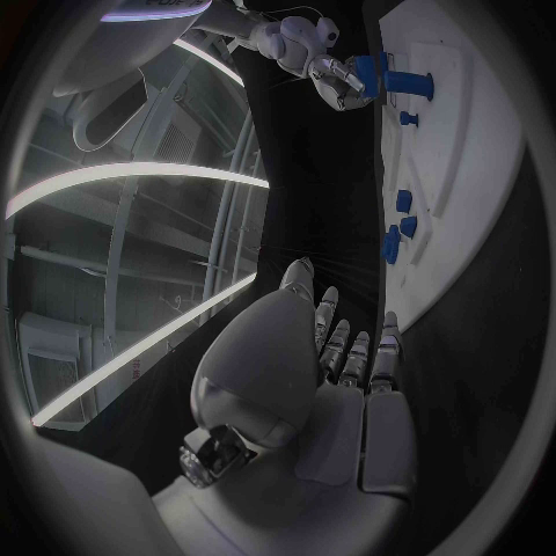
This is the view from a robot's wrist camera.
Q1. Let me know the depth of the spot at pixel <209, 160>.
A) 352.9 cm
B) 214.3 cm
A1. B)

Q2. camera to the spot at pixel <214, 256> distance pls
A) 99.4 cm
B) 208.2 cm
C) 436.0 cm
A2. B)

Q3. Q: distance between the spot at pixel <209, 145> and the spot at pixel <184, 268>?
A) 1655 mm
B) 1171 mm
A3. A)

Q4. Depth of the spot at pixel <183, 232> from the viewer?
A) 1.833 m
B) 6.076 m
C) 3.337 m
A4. A)

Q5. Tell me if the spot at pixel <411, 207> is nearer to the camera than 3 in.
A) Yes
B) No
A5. B)

